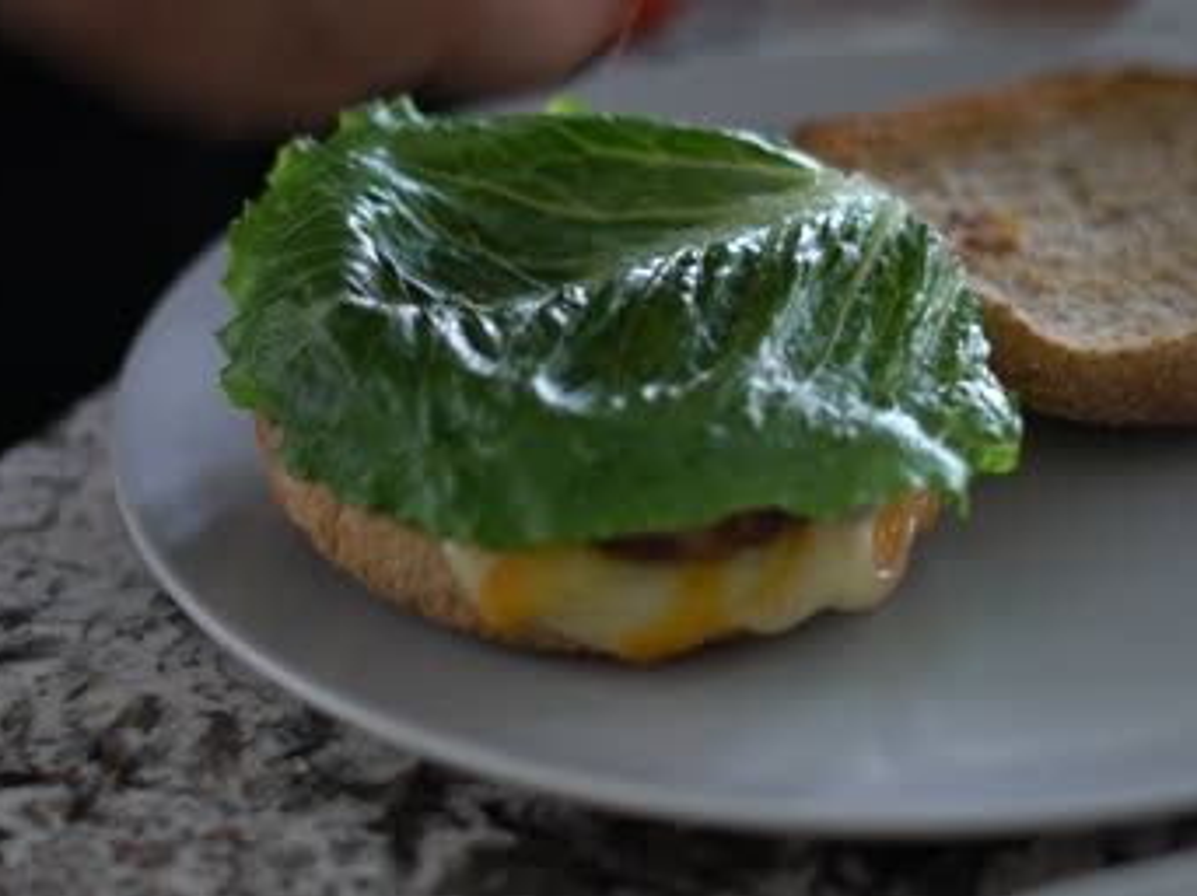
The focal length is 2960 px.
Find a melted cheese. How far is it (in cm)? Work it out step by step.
Position in the image: (694, 586)
Endpoints: (477, 607), (908, 558)
Apparent span = √((908 - 477)² + (607 - 558)²) = 434 px
Actual span ≈ 6.3 cm
Distance from the camera = focal length × actual span / apparent span = 2960 × 6.3 / 434 = 43.0 cm
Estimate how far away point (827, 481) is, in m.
0.417
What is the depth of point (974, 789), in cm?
40.3
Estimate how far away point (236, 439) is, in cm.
51.0
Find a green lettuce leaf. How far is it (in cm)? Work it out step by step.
Position in the image: (600, 327)
Endpoints: (229, 292), (992, 376)
Apparent span = √((992 - 229)² + (376 - 292)²) = 768 px
Actual span ≈ 11.6 cm
Distance from the camera = focal length × actual span / apparent span = 2960 × 11.6 / 768 = 44.7 cm
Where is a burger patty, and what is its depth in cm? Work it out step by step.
Position in the image: (705, 537)
Endpoints: (600, 547), (803, 523)
Apparent span = √((803 - 600)² + (547 - 523)²) = 204 px
Actual span ≈ 2.9 cm
Distance from the camera = focal length × actual span / apparent span = 2960 × 2.9 / 204 = 42.1 cm
